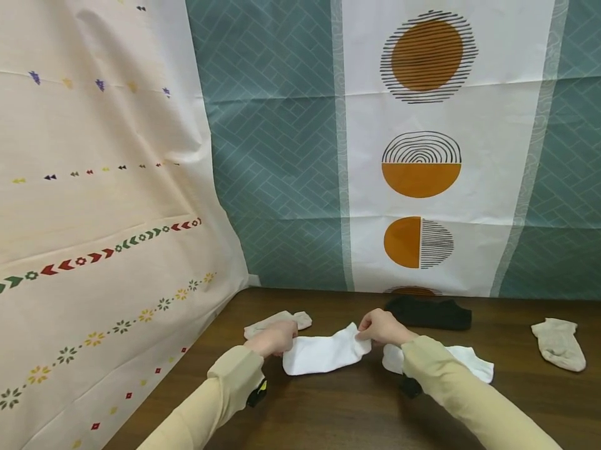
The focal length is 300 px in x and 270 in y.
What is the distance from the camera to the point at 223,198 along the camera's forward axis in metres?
0.686

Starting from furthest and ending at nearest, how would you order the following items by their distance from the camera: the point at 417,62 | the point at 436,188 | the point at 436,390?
1. the point at 436,188
2. the point at 417,62
3. the point at 436,390

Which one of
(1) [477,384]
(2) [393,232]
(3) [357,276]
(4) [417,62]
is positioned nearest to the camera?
(1) [477,384]

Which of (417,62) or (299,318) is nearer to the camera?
(417,62)

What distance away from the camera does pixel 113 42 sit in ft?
1.623

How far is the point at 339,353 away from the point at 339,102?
0.532 metres

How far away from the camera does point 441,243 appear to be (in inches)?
24.02

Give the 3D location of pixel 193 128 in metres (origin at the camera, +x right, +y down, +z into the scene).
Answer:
(-0.204, -0.207, 0.605)

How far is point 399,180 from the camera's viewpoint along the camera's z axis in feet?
1.930

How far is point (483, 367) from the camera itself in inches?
18.26

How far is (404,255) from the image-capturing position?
2.141 ft

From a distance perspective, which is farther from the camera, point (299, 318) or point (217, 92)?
point (299, 318)

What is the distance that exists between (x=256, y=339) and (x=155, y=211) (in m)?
0.343

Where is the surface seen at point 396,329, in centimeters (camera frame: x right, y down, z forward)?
(15.1, 18.2, 44.8)

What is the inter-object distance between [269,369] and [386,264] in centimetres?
34.3

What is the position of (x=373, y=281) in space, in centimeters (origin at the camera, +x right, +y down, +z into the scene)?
(18.0, 15.4, 71.0)

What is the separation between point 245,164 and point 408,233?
0.384m

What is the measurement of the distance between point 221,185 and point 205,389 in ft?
1.422

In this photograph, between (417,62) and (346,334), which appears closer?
(417,62)

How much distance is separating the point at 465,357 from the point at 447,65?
1.852 ft

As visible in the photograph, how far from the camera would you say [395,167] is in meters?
0.585

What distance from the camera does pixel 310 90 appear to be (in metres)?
0.554

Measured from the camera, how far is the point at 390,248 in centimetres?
65.3
